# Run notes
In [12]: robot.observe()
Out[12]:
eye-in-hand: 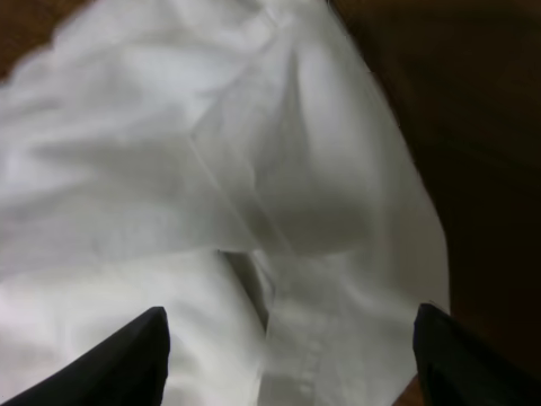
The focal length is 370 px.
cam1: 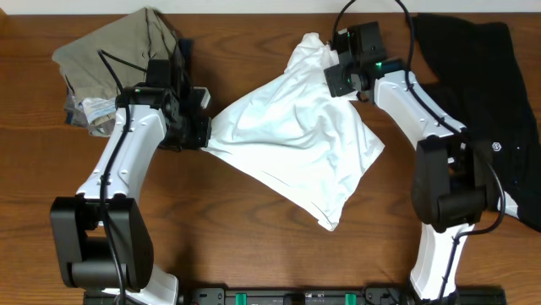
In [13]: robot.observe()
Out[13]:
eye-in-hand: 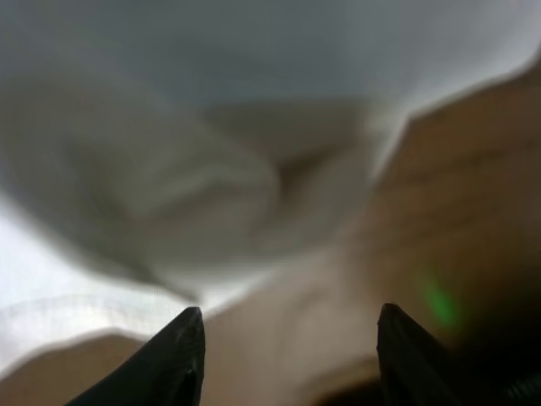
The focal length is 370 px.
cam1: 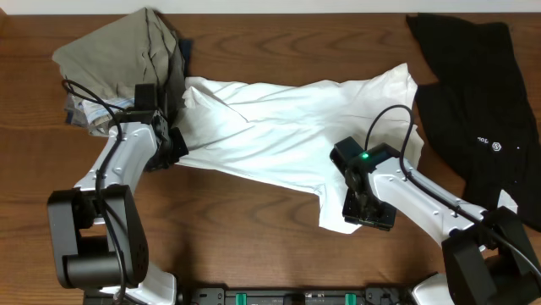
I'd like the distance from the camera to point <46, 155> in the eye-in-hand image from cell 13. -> It's roughly 9.0cm from the lens.
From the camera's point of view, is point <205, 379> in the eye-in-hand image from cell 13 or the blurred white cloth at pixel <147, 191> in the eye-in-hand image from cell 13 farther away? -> The more distant is point <205, 379> in the eye-in-hand image from cell 13.
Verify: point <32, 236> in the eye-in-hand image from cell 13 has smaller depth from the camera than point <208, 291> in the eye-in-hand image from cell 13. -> yep
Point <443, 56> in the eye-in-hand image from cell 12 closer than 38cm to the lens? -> yep
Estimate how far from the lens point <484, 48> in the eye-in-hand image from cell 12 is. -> Close to 18.1cm.
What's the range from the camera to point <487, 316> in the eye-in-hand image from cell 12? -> Point <487, 316> in the eye-in-hand image from cell 12 sits about 16.6cm away.
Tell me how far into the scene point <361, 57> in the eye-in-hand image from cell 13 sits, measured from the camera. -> I'd estimate 9.1cm.
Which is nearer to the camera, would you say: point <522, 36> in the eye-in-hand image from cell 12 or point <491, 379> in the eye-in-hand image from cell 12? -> point <491, 379> in the eye-in-hand image from cell 12
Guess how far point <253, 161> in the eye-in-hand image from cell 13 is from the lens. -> 10.1cm, roughly.
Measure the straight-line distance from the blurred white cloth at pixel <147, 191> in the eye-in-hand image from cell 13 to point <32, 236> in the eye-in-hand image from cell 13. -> ~3.3cm
